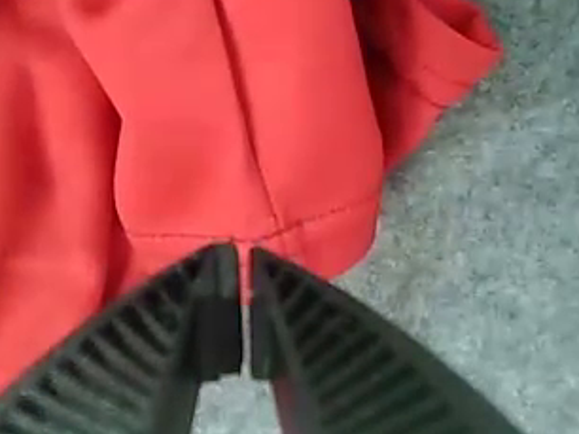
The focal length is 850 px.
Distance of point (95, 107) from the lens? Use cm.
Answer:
19
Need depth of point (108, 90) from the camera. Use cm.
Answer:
16
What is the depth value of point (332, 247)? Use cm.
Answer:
19
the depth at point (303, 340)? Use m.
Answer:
0.11
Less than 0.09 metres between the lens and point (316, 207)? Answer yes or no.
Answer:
no
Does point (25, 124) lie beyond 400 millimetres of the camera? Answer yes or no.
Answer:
no
